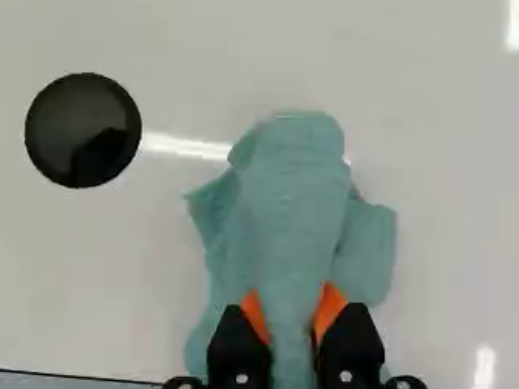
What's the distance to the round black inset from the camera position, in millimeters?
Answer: Approximately 280 millimeters.
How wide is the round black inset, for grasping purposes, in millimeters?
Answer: Approximately 90 millimeters.
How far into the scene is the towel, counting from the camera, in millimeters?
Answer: Approximately 150 millimeters.
